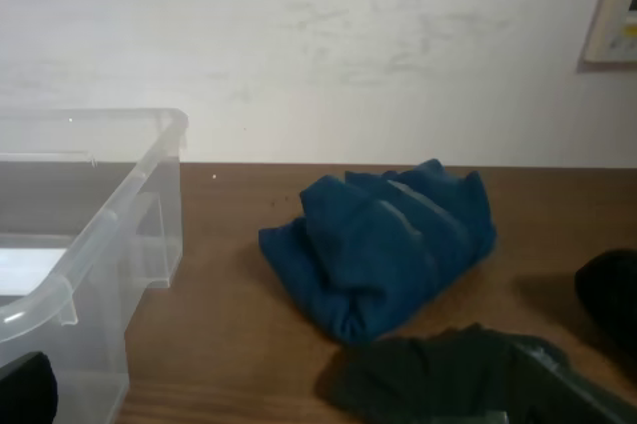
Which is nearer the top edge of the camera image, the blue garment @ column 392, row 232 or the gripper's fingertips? The blue garment @ column 392, row 232 is nearer the top of the camera image than the gripper's fingertips.
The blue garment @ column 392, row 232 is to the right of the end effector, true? Yes.
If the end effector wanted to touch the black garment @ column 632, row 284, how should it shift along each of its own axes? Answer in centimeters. Go 24.4 cm right, 8.6 cm down and 16.8 cm forward.
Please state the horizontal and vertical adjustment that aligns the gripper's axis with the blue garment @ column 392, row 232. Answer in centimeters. The in-plane displacement from the gripper axis to the blue garment @ column 392, row 232 amounts to 9.2 cm right and 6.5 cm down.
